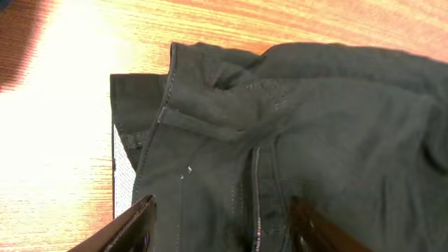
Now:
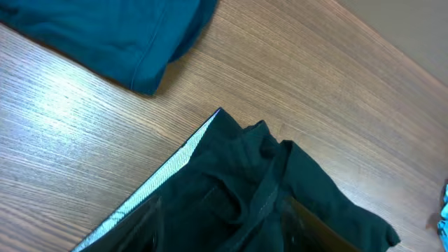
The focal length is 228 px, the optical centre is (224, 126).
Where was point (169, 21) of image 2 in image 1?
out of view
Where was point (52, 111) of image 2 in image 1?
out of view
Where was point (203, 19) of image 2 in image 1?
out of view
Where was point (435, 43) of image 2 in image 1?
out of view
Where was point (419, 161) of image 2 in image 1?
out of view
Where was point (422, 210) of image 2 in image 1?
out of view
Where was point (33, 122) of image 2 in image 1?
out of view
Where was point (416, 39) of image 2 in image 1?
out of view
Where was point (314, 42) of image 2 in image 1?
out of view
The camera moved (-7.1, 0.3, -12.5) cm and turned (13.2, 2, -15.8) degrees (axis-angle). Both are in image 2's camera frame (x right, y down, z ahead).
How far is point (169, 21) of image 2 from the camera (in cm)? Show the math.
In image 1: out of view, so can't triangulate
Depth ≈ 25.4 cm
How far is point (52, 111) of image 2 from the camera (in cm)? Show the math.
In image 1: out of view, so can't triangulate
Depth ≈ 24.7 cm
